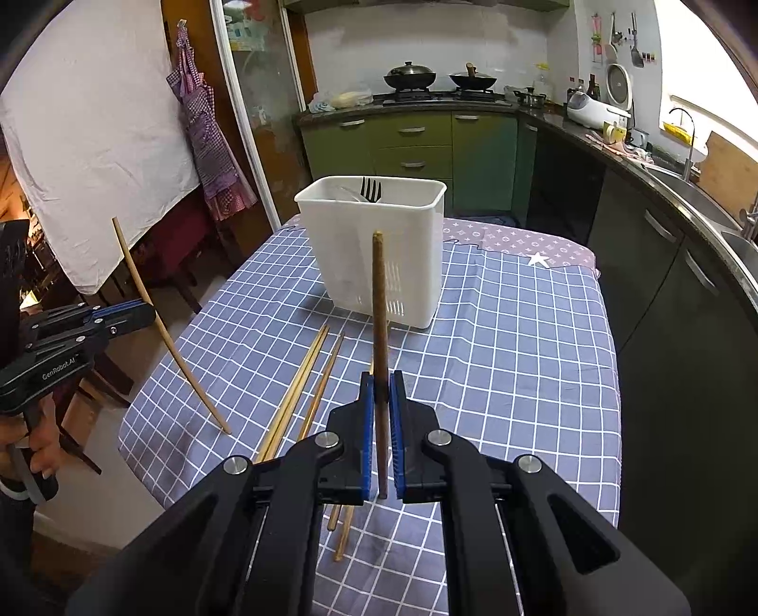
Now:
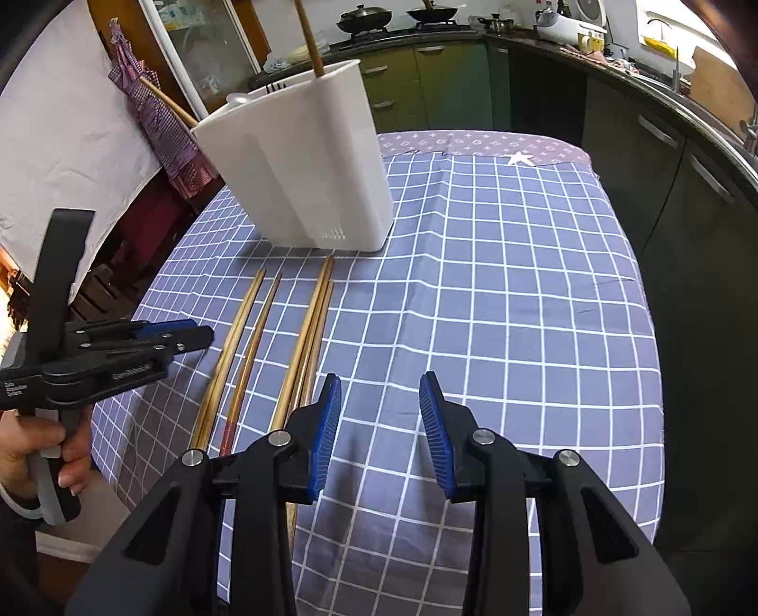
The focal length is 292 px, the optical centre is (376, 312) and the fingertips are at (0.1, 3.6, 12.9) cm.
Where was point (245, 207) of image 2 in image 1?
[322, 272]
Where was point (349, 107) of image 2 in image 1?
[434, 225]
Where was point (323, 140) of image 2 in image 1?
[412, 247]
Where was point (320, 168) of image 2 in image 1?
[401, 263]
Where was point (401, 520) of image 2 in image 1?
[424, 551]
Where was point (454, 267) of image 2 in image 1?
[481, 349]
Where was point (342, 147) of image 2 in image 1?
[424, 253]
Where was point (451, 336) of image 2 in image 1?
[475, 399]
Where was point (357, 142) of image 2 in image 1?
[433, 251]
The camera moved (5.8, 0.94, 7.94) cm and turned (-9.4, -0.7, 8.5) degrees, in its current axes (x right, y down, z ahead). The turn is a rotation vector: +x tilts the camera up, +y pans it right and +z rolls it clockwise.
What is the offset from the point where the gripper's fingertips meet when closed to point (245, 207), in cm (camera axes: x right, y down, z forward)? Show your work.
Match in image 1: (322, 272)
Lens distortion: too large to triangulate
Depth ≈ 25.1 cm
Right of the camera ≈ -12.8 cm
Down from the camera ≈ -10.2 cm
From the fingertips = (right, down, depth) - fingertips = (-12.8, -10.2, 25.1) - (0.1, 3.6, 12.9) = (-12.9, -13.8, 12.2) cm
Would closing now pinch that exact spot? no
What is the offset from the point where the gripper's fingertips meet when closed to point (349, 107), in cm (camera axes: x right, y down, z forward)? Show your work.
Match in image 1: (434, 225)
Lens distortion: too large to triangulate
Depth ≈ 15.2 cm
Right of the camera ≈ -1.8 cm
Down from the camera ≈ -13.1 cm
From the fingertips = (right, down, depth) - fingertips = (-1.8, -13.1, 15.2) - (0.1, 3.6, 12.9) = (-1.9, -16.7, 2.3) cm
Would closing now pinch that exact spot? no
